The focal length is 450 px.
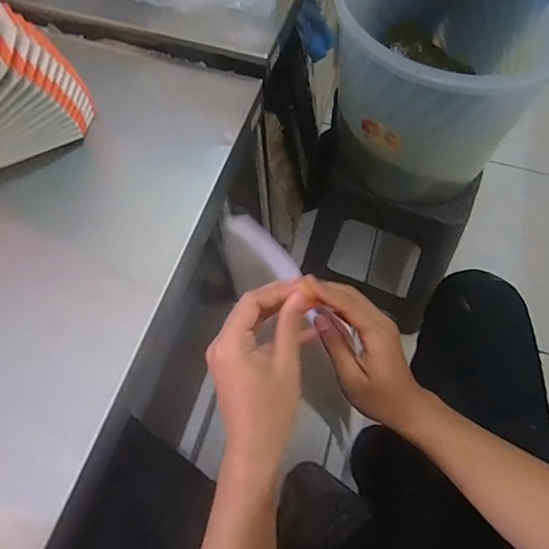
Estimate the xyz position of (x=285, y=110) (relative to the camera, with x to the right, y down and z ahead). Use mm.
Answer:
(21, -306, 809)

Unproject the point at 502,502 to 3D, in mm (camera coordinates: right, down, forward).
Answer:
(202, 197, 414)

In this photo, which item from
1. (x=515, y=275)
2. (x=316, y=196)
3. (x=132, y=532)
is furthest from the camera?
(x=515, y=275)

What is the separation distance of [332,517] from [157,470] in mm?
257

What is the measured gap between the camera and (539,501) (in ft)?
1.322

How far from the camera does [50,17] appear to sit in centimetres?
57.0

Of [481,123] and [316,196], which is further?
[316,196]

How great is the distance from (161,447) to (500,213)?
3.684 ft

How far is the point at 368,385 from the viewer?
1.372 ft

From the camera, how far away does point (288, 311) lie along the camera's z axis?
38.7 cm

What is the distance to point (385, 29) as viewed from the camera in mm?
770

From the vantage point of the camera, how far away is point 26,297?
608 millimetres

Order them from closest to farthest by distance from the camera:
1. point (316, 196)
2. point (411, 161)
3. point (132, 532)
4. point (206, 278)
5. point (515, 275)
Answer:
1. point (132, 532)
2. point (206, 278)
3. point (411, 161)
4. point (316, 196)
5. point (515, 275)

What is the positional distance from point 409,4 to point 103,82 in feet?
1.774

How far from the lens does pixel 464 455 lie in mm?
422

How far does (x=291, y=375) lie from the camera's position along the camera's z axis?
0.374 meters

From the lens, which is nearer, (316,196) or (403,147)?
(403,147)

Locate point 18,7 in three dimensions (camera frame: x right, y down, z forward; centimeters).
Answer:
(-32.6, -34.3, 56.8)

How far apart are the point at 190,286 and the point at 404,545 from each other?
0.356 metres

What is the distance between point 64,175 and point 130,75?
14.9cm

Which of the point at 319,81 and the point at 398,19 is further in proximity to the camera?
the point at 319,81

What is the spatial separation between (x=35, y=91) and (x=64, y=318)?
0.299 meters

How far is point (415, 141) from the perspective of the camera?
0.677 m
